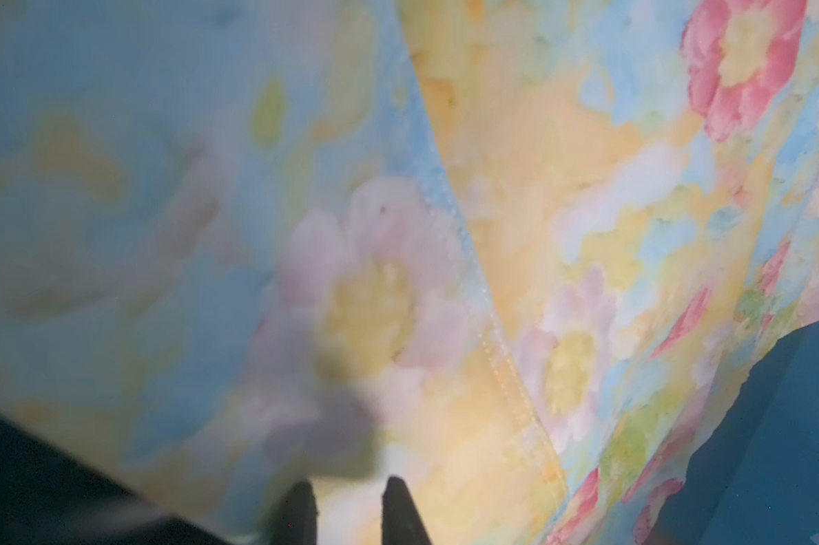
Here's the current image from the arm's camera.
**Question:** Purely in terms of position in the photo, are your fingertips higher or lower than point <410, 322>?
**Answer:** lower

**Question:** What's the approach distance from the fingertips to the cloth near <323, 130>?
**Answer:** 0.006 meters

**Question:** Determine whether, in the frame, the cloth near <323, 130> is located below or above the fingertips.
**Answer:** above

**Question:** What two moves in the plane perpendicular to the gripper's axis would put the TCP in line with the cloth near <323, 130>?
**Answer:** left: 0.004 meters, up: 0.066 meters

